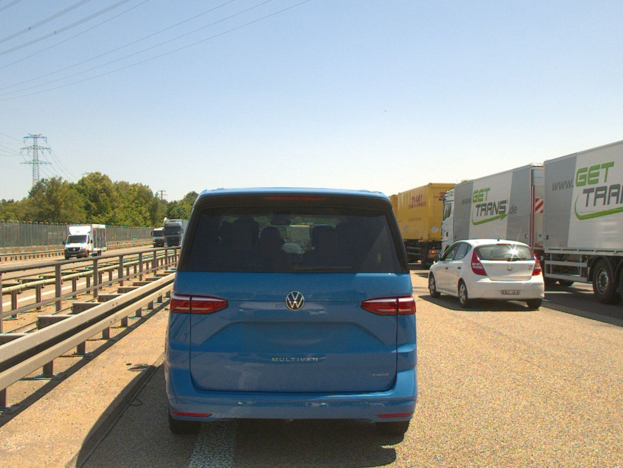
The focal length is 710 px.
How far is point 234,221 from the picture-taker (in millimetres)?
5792

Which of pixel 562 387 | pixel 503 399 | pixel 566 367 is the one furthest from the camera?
pixel 566 367

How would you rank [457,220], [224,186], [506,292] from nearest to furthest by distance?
1. [224,186]
2. [506,292]
3. [457,220]

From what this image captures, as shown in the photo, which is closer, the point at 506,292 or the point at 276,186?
the point at 276,186

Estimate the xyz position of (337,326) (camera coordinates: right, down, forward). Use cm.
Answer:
(18, 60, 485)

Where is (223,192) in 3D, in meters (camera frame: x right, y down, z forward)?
(-0.61, -0.27, 4.84)

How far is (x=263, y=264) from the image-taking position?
15.9 feet

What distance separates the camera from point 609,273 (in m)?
17.3

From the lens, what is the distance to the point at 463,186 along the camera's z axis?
28.6 meters

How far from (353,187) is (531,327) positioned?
8.13m

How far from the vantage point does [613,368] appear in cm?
875

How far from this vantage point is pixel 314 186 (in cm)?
533

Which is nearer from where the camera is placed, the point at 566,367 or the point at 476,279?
the point at 566,367

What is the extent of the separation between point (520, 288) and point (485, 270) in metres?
0.82

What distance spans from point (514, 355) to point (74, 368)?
5655 mm

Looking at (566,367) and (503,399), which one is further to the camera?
(566,367)

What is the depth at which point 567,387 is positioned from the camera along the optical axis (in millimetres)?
7500

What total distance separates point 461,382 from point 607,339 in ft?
14.7

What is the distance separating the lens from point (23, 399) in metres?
6.21

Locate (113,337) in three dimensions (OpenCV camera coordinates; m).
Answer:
(-2.78, 1.38, 9.80)

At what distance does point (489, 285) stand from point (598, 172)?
459 centimetres

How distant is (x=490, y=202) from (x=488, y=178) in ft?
2.92

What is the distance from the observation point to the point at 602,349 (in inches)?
399
